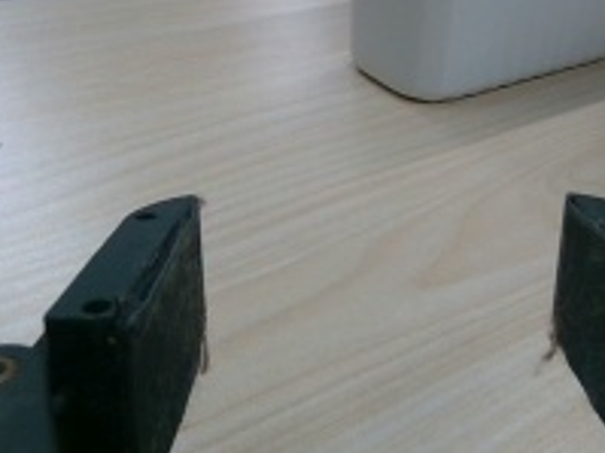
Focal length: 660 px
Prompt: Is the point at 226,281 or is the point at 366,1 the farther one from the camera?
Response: The point at 366,1.

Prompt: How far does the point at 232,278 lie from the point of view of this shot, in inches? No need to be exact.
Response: ~8 inches.

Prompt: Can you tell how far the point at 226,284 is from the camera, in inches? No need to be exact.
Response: ~8 inches.

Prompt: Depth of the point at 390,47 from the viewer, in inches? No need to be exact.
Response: ~11 inches.

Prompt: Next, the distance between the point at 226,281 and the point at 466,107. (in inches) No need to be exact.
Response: ~6 inches.

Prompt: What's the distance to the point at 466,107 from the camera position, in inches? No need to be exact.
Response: ~11 inches.

